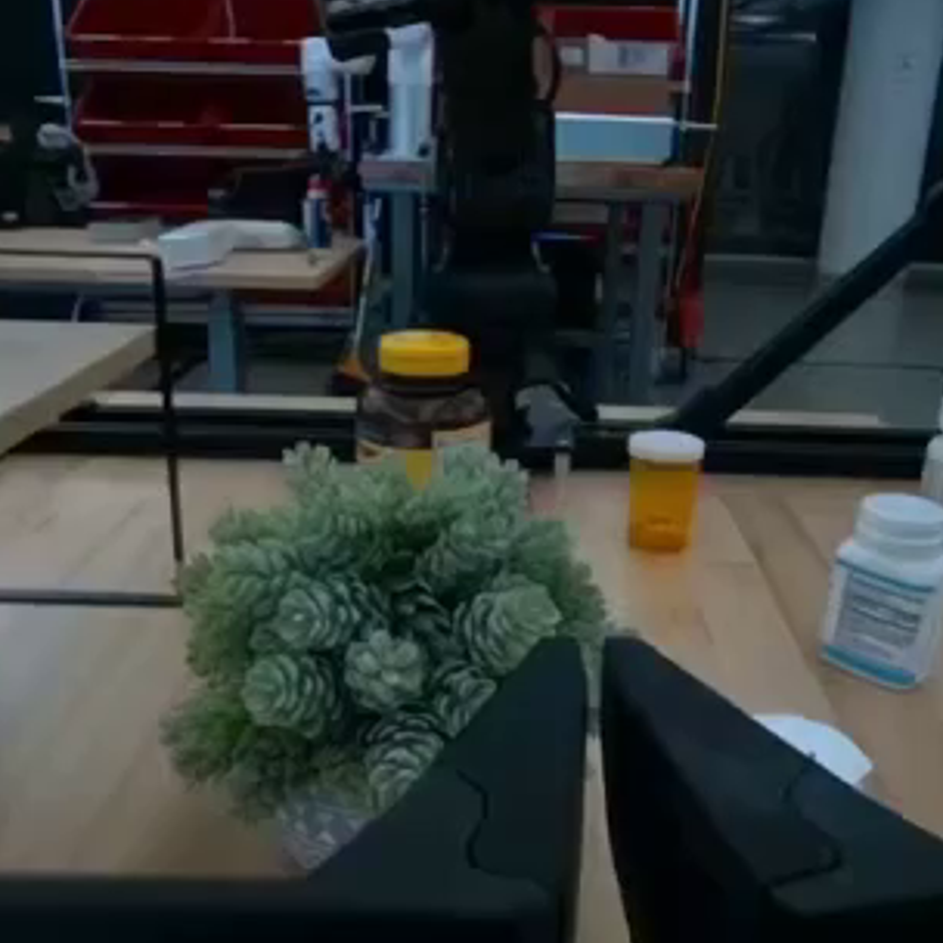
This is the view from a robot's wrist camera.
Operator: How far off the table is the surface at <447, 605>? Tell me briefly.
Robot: Its height is 4.5 inches.
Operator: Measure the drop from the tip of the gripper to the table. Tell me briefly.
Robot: The drop is 7.4 inches.
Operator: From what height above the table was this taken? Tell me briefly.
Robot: It's 9.7 inches up.
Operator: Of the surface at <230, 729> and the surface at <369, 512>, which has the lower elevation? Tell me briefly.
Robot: It's the surface at <230, 729>.
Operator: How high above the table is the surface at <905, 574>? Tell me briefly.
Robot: Its height is 2.3 inches.
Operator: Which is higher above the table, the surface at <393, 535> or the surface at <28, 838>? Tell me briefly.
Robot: It's the surface at <393, 535>.
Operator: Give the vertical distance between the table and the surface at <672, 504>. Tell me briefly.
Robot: Its height is 1.1 inches.
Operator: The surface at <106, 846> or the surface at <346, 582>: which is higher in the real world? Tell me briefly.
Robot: The surface at <346, 582> is higher.
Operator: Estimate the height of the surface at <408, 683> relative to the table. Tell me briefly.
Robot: Its height is 4.2 inches.
